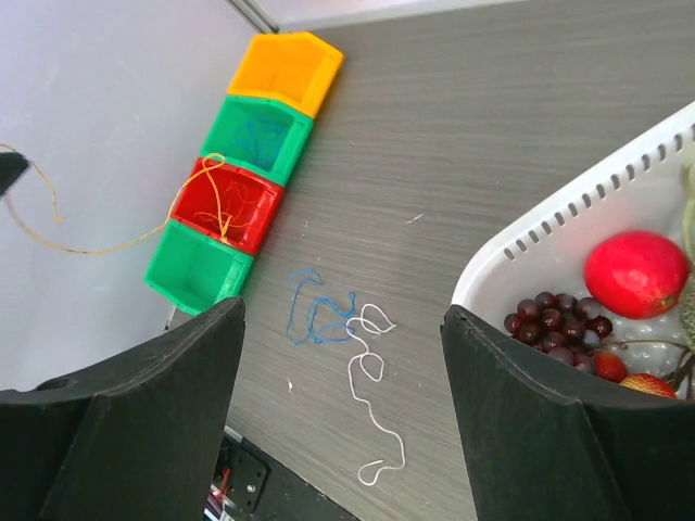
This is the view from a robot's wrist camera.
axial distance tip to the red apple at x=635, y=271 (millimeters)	138
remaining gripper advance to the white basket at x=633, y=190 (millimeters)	176
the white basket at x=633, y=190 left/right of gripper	right
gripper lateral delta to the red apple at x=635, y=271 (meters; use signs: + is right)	+0.24
